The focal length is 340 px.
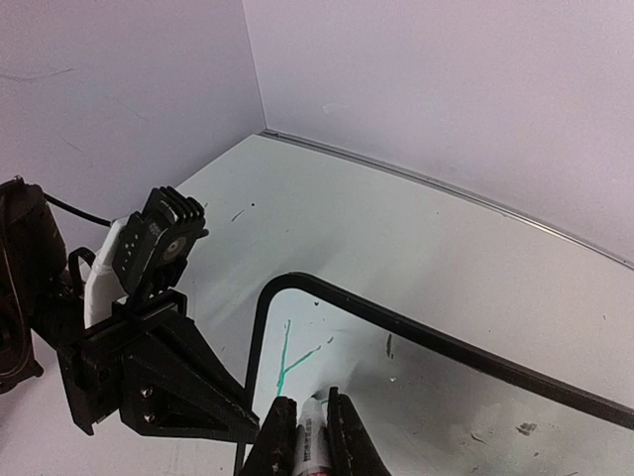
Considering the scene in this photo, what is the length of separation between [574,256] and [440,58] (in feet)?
1.009

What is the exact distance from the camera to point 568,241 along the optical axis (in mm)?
363

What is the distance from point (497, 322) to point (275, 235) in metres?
0.283

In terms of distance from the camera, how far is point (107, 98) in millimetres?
405

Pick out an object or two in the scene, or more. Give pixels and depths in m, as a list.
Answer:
- pale-barrelled marker (316,449): 0.068 m

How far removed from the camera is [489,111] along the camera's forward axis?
379 mm

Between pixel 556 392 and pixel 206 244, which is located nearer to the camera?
pixel 556 392

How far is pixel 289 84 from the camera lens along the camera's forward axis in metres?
0.575

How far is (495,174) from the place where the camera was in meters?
0.427

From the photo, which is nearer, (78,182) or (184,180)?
(78,182)

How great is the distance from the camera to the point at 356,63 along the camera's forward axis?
0.465 metres

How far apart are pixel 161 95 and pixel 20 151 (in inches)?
9.35

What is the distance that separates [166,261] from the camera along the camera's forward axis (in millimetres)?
160

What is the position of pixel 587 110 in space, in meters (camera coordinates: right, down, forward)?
(0.324, -0.150, 0.286)

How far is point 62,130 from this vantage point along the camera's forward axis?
0.369 m

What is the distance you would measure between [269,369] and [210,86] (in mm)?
539

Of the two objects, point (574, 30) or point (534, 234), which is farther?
point (534, 234)

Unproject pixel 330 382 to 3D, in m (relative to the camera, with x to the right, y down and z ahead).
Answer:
(0.008, 0.057, 0.130)
